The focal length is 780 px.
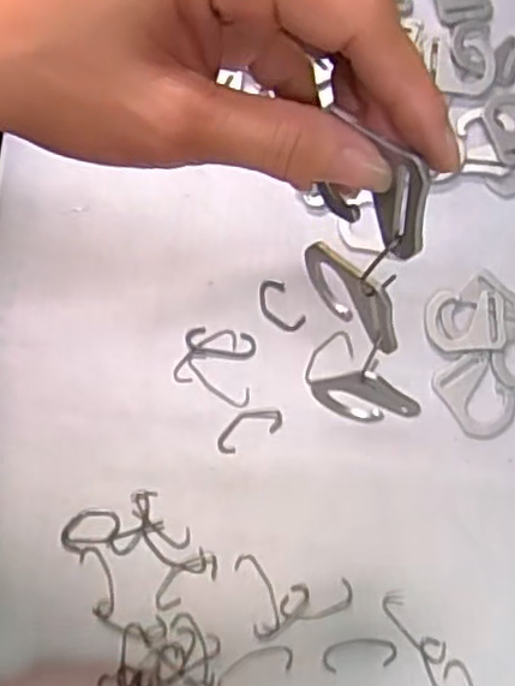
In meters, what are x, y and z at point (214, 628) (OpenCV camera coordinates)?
(-0.022, 0.145, 0.398)

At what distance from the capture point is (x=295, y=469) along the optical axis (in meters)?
0.416

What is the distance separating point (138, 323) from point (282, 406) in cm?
9.3

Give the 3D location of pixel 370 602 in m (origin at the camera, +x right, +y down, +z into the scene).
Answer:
(0.058, 0.133, 0.397)

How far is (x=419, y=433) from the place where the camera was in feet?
1.365

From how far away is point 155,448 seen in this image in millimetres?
421

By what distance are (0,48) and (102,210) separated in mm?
263

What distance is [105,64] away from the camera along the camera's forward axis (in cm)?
18.6

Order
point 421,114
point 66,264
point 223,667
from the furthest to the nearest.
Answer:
point 66,264 → point 223,667 → point 421,114

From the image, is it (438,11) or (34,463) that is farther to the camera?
(438,11)

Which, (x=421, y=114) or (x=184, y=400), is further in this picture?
(x=184, y=400)

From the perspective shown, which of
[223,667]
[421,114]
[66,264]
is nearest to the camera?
[421,114]

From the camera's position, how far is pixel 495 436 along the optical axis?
16.31 inches

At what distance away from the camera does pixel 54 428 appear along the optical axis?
42.3cm

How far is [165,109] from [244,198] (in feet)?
0.854

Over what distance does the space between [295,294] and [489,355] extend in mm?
113

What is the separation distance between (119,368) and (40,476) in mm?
69

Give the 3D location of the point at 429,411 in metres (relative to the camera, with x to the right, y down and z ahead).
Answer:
(0.094, 0.037, 0.420)

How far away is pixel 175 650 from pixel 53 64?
303 millimetres

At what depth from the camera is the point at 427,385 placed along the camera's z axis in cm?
42.3

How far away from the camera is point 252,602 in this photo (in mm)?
401

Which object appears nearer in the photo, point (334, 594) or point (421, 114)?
point (421, 114)

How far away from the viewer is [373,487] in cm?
41.1
